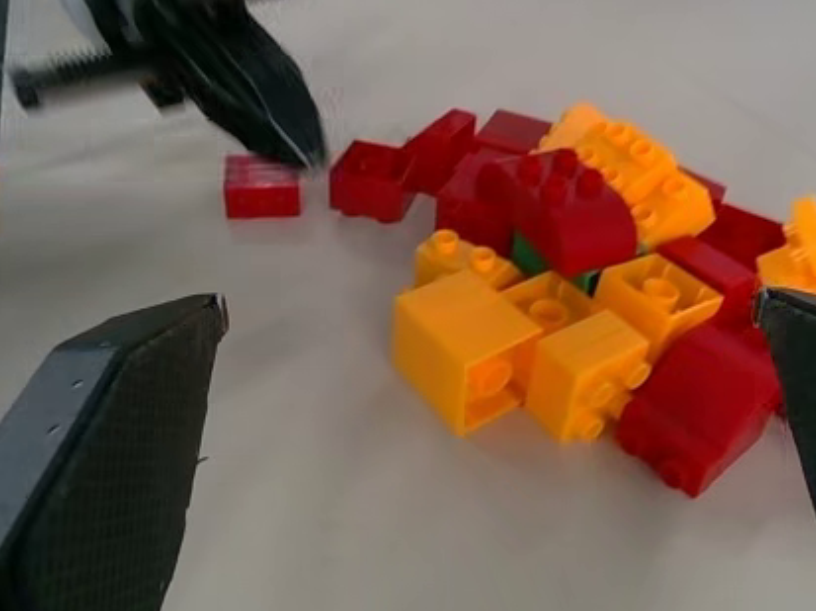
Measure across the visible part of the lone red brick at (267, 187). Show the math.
True size ~ 3.0 cm
Edge pixels: (224, 187), (301, 187)
Size in pixels = 301 - 224 = 77 px
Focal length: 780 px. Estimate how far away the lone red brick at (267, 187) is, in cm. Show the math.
Distance = focal length * true size / size in pixels = 780 * 3.0 / 77 = 30.4 cm
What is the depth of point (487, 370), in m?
0.227
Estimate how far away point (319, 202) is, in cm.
33.2
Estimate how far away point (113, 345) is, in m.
0.076
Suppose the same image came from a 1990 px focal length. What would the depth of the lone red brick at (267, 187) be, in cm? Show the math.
Distance = focal length * true size / size in pixels = 1990 * 3.0 / 77 = 77.5 cm
